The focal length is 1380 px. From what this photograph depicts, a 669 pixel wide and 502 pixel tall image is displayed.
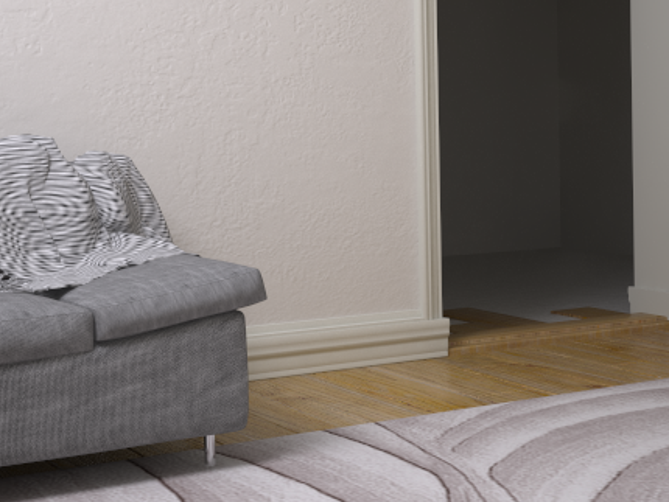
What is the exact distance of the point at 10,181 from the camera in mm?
3790

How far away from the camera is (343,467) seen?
341 cm

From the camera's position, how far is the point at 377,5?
4789 mm

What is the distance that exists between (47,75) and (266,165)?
771 mm

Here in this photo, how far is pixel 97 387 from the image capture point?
3.26 metres

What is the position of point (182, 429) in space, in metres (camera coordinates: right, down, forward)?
(-0.35, 0.42, 3.36)

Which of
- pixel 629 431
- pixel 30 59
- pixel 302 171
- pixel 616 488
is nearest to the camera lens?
pixel 616 488

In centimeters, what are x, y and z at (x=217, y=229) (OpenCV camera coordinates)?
(-38, -7, 459)

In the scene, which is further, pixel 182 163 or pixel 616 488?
pixel 182 163

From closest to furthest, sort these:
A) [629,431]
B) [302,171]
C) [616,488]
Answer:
[616,488], [629,431], [302,171]

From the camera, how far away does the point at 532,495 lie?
10.1ft

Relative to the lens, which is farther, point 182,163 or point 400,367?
point 400,367

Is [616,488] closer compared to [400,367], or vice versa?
[616,488]

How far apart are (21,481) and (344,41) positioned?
1981mm

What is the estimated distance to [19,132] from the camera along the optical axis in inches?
169

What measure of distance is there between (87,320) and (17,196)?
2.25 feet

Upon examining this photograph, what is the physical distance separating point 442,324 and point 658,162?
4.10 feet

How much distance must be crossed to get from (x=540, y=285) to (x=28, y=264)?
12.9 feet

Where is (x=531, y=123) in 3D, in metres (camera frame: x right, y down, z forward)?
(1.31, -0.85, 9.12)

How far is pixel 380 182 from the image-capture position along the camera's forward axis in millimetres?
4846

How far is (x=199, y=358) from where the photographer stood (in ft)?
11.0

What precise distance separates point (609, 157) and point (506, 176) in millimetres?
716

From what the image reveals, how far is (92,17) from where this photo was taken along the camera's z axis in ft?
14.3
